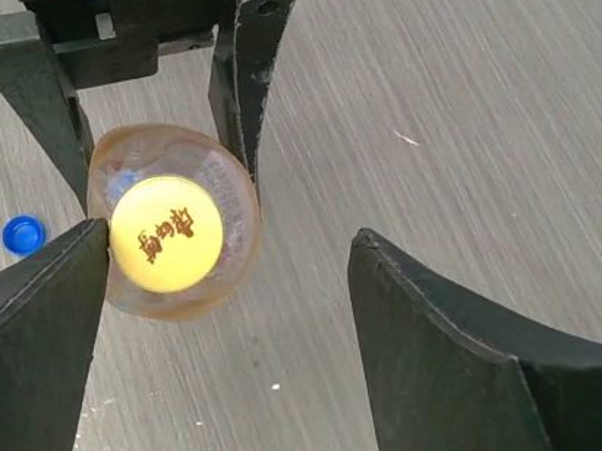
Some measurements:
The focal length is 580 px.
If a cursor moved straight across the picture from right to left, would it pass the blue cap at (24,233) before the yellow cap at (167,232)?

no

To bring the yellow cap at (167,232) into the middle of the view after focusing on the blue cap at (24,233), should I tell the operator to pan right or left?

right

